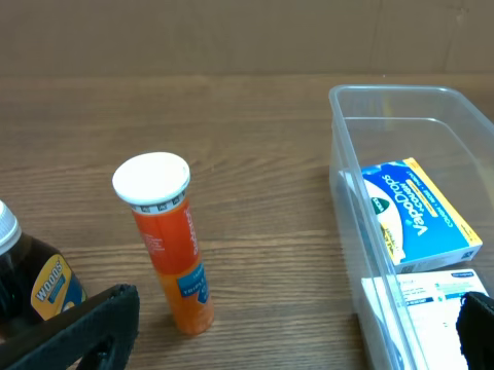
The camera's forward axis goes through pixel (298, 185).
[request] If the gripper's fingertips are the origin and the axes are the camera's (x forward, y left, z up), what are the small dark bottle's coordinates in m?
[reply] (0.083, 0.146, -0.021)
